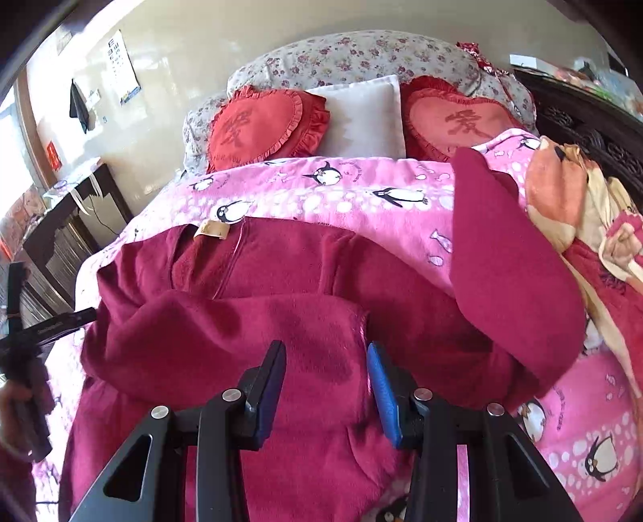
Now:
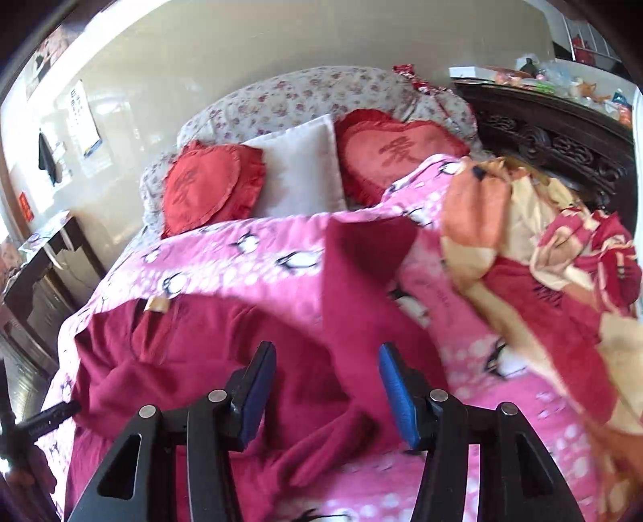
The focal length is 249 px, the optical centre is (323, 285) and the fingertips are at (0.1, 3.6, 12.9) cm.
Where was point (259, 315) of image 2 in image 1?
[362, 243]
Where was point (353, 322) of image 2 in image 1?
[500, 257]
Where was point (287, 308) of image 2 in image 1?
[393, 241]
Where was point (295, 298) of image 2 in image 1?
[402, 233]
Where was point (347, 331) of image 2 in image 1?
[493, 266]
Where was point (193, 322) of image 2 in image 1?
[264, 249]
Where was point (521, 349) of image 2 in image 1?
[600, 326]
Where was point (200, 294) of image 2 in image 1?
[275, 218]
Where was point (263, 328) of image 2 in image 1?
[371, 257]
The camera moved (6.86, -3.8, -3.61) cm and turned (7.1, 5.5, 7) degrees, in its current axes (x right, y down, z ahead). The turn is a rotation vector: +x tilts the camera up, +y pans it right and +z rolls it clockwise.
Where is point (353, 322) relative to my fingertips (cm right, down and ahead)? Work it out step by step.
In image 1: (500, 257)
Lens distortion: too large to triangulate
Depth: about 15.1 cm
Right of the camera = (x - centre x) * depth / focal length = (353 - 323) * 15.1 / 249 = 1.8 cm
Down from the camera = (y - centre y) * depth / focal length = (322 - 285) * 15.1 / 249 = 2.2 cm
Offset = (right, down, depth) - fingertips = (1.8, 2.2, 15.1) - (0.1, 3.6, 12.9) = (1.7, -1.4, 2.2) cm
If I closed now, would that point be between the fingertips? no
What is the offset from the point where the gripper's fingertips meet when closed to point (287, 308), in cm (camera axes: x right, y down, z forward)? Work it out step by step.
In image 1: (393, 241)
Lens distortion: small
Corrected for the turn = (393, 241) rotated by (-7.1, -5.5, -7) degrees = (363, 266)
Shift in x = 363 - 287 = 76 px
Pixels from centre = 363 - 323 = 40 px
Depth = (focal length * move right - pixels from centre * move ahead) / shift = (249 * 6.86 - 40 * (-3.61)) / 76 = (1708.14 - (-144.4)) / 76 = 1852.54 / 76 = 24.4 cm
Right of the camera = (x - centre x) * depth / focal length = (287 - 323) * 24.4 / 249 = -3.5 cm
Down from the camera = (y - centre y) * depth / focal length = (308 - 285) * 24.4 / 249 = 2.3 cm
Offset = (right, down, depth) - fingertips = (-3.5, 2.3, 24.4) - (0.1, 3.6, 12.9) = (-3.6, -1.3, 11.5) cm
If I closed now, would that point be between the fingertips? no
